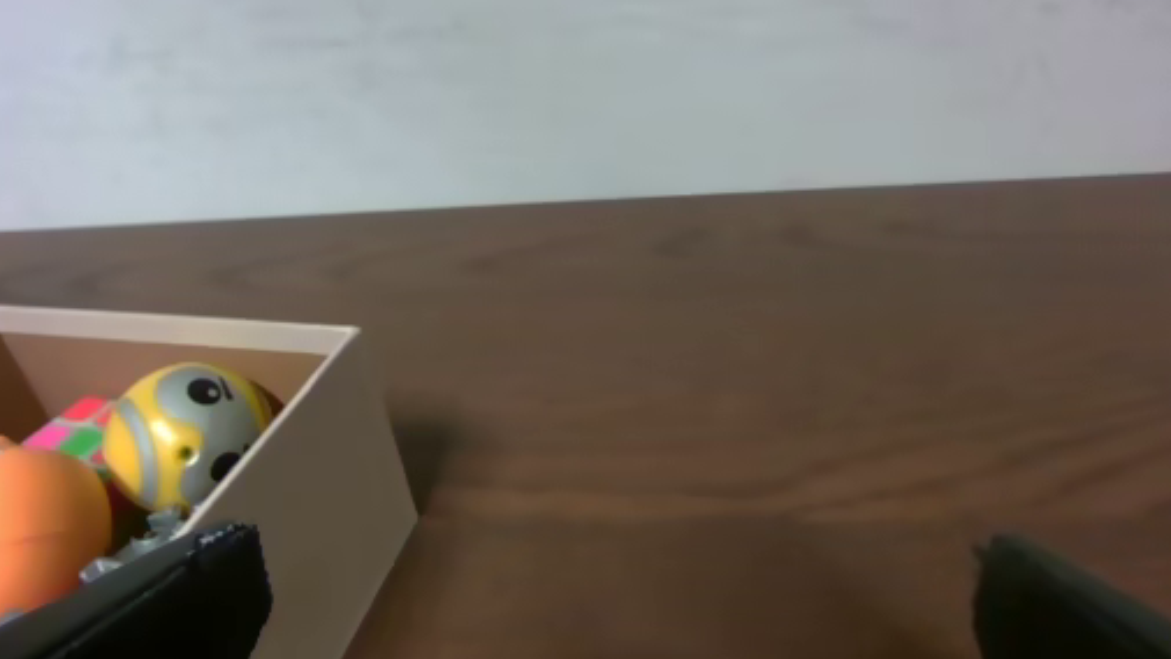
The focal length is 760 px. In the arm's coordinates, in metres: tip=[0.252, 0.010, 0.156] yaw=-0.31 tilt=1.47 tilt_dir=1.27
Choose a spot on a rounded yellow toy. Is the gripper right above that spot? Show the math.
Rounded yellow toy: pixel (191, 416)
Going straight down, the gripper lands: below the image
Error right in the image ≈ -0.163 m
Error up in the image ≈ 0.151 m
Image right, in the arm's axes = (cos(yaw), sin(yaw)) = (cos(-0.31), sin(-0.31)) = (0.952, -0.305)
Image up, in the arm's axes = (-sin(yaw), cos(yaw)) = (0.305, 0.952)
Move = error right × image right + error up × image up = -0.163 × (0.952, -0.305) + 0.151 × (0.305, 0.952) = (-0.109, 0.193) m
Target = tip + move = (0.252, 0.010) + (-0.109, 0.193) = (0.143, 0.203) m
Length of the move = √((-0.109)² + 0.193²) = 0.222 m
Lined up (within 0.02 m)? 0.222 ≥ 0.02, so no
